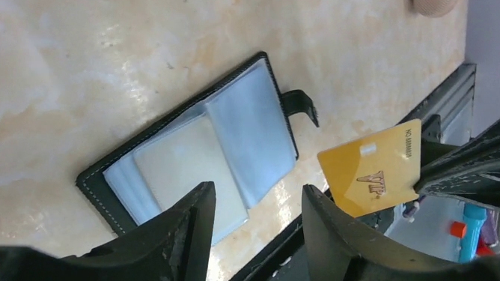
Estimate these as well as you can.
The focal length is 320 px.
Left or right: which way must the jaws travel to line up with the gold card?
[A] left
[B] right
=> B
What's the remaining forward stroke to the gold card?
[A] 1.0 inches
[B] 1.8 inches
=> A
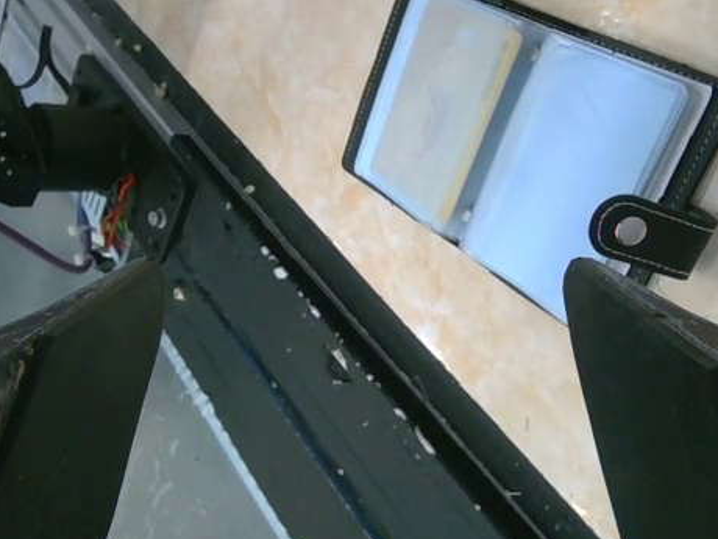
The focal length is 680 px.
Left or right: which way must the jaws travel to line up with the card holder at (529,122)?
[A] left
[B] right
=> B
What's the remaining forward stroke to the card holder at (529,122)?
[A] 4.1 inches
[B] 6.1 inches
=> A
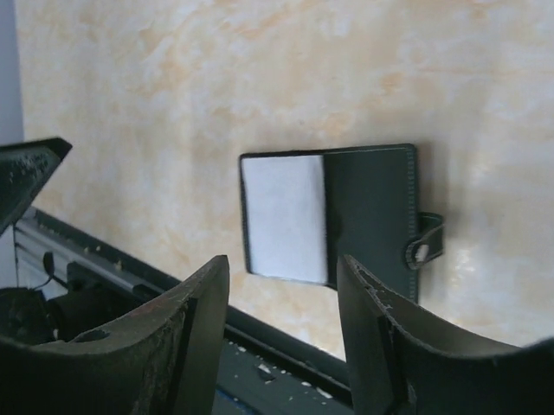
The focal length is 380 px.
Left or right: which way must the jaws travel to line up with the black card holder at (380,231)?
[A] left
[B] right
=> B
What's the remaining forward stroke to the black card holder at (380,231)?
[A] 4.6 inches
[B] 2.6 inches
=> B
